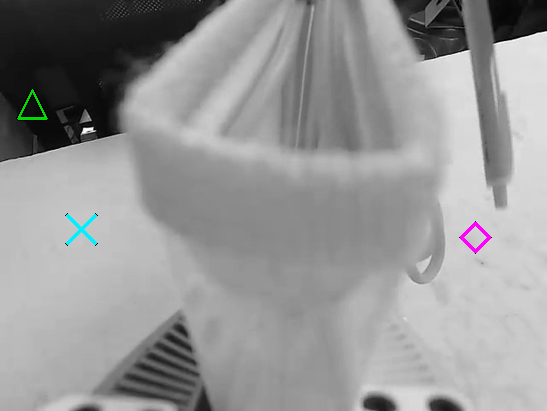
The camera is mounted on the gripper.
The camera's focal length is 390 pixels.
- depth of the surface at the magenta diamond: 295 millimetres
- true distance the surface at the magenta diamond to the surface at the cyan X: 323 millimetres
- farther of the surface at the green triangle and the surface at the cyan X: the surface at the green triangle
